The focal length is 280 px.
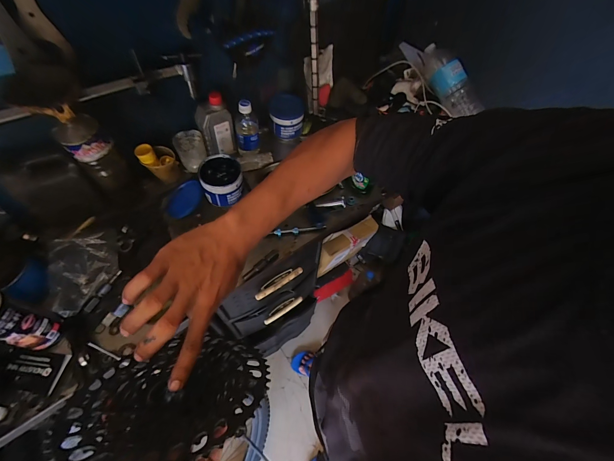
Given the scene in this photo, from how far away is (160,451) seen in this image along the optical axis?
236mm

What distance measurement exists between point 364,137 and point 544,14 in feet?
2.453

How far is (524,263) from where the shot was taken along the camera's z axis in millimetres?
182

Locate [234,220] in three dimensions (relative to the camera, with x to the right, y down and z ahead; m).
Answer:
(-0.087, -0.012, 0.341)

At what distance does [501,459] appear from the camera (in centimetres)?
16.7

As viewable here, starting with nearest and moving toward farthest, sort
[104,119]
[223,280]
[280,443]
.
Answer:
1. [223,280]
2. [104,119]
3. [280,443]

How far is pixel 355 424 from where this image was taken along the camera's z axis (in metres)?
0.373

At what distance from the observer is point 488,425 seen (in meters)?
0.179

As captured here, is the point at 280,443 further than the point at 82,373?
Yes

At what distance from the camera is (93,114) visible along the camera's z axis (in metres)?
0.579

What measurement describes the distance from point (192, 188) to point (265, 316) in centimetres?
43.6

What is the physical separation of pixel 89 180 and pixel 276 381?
107.6 centimetres

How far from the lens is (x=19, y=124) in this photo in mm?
494

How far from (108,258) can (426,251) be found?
0.652m

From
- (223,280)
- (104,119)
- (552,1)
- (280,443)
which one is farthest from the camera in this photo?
(280,443)

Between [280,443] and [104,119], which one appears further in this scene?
[280,443]

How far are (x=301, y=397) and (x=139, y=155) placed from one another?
1.140 meters

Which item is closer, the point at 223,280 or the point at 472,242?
the point at 472,242

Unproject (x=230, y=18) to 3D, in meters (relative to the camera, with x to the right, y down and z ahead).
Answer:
(-0.168, -0.466, 0.627)

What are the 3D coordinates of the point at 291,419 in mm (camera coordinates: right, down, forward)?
(-66, 802, 1208)

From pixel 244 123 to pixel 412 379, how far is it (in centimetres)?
69.4

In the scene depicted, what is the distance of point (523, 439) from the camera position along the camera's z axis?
6.25 inches

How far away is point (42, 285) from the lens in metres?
0.547
